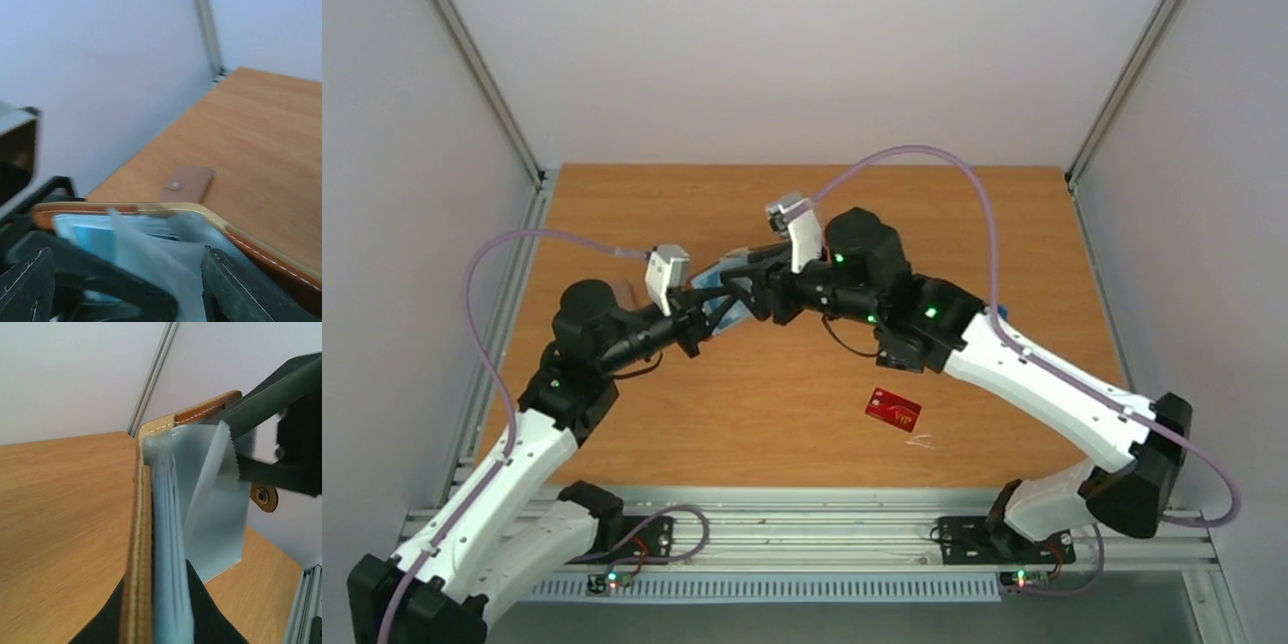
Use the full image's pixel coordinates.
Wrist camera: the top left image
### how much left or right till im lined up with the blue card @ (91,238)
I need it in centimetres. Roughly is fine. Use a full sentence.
The arm's lateral step to align the jaws with the blue card @ (91,238) is 2 centimetres to the left.

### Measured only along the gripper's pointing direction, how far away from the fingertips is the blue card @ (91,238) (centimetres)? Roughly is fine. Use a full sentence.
The approach depth from the fingertips to the blue card @ (91,238) is about 4 centimetres.

